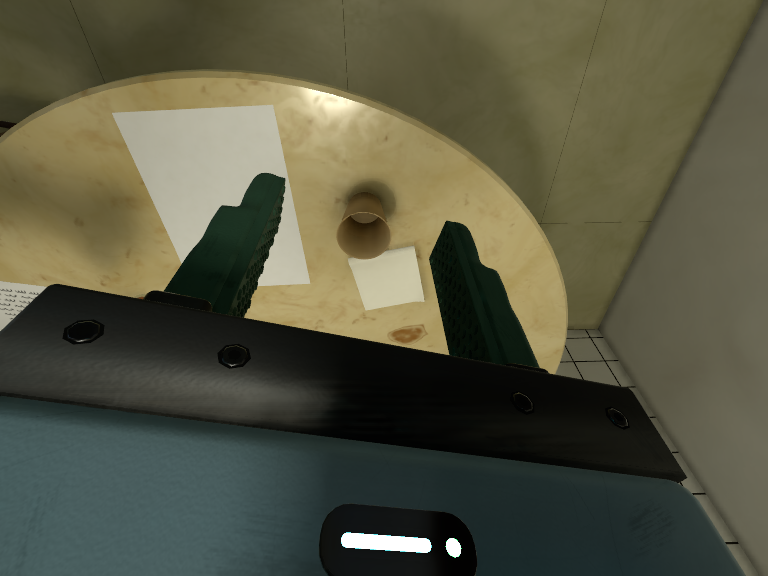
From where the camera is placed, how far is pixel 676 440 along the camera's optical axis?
1380 mm

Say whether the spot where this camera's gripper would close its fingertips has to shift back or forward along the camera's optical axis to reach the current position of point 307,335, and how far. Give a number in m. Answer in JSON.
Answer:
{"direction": "back", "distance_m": 0.085}

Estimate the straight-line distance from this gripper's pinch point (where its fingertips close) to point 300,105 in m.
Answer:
0.41

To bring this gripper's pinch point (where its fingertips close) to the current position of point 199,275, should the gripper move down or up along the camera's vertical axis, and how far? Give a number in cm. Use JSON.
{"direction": "down", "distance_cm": 2.4}

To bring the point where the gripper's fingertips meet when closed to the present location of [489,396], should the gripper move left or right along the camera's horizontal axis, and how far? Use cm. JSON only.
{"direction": "right", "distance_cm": 2.7}

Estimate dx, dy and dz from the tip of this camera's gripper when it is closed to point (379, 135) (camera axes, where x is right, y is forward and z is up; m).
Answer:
(0.002, 0.365, 0.183)

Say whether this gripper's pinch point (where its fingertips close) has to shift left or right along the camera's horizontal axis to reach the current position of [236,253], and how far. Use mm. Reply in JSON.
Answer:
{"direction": "left", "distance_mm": 29}

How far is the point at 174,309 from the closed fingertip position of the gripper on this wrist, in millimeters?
97

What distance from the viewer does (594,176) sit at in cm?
135.4

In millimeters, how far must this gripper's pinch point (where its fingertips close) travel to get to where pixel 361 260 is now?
488

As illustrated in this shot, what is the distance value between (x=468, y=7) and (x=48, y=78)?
1.24 m

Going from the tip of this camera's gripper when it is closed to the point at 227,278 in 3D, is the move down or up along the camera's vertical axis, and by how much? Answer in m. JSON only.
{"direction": "down", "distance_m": 0.024}

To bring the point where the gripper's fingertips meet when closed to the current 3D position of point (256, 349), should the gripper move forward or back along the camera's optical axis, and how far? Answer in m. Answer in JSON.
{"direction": "back", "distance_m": 0.090}

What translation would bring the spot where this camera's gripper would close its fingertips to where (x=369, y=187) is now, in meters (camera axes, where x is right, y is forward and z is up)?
(-0.013, 0.412, 0.124)

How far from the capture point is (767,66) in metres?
1.03

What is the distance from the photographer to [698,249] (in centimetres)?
126.8

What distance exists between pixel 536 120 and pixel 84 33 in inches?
53.33

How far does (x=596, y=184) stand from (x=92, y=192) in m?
1.48

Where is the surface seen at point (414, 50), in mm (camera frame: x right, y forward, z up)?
(89, 1092, 692)

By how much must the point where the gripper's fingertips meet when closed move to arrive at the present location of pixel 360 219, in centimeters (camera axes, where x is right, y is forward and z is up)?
(-2.9, 44.1, 8.1)
